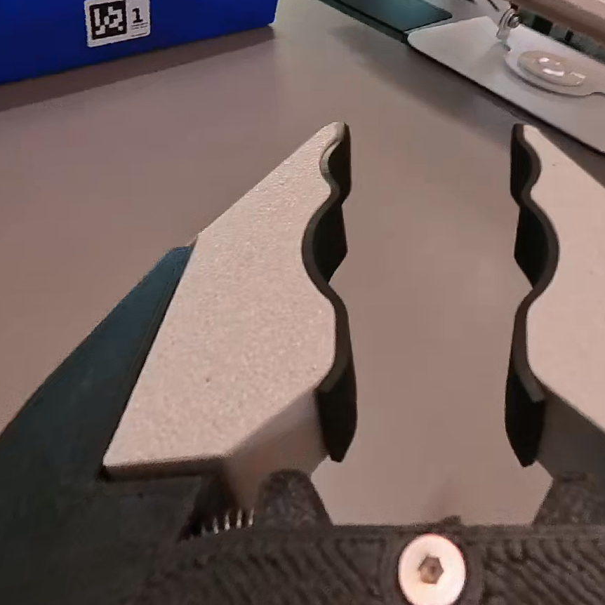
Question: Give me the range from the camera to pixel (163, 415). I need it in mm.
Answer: Roughly 76 mm.

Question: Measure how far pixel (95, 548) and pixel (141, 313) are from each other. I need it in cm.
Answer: The distance is about 3.1 cm.

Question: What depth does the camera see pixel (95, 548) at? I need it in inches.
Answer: Somewhere near 2.6 in.

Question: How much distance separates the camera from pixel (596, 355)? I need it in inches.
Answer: Depth: 2.8 in.

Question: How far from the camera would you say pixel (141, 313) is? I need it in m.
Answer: Pixel (141, 313) sits about 0.089 m away.

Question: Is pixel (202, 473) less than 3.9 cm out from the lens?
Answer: No.

